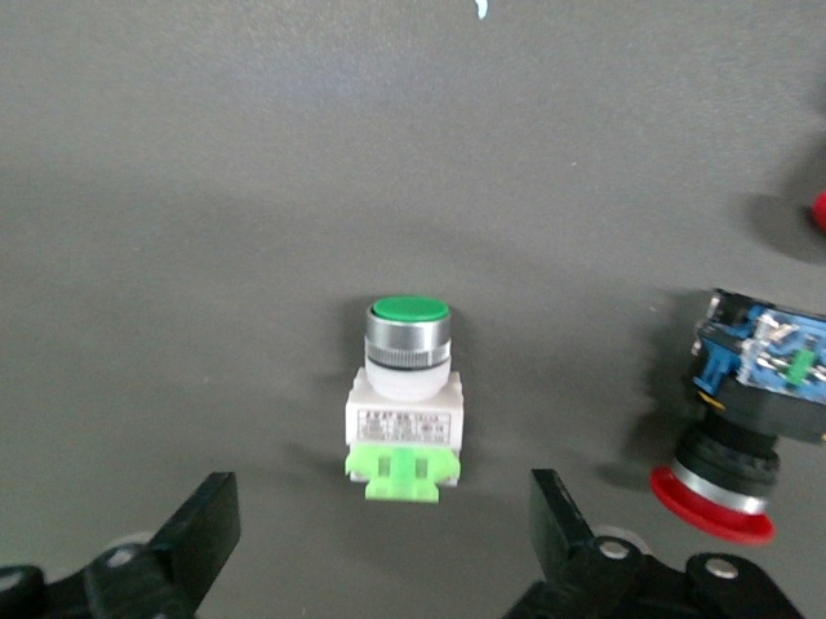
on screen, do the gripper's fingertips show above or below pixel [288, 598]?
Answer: above
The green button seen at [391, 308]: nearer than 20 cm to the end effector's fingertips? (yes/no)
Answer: yes
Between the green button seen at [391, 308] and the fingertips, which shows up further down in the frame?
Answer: the fingertips
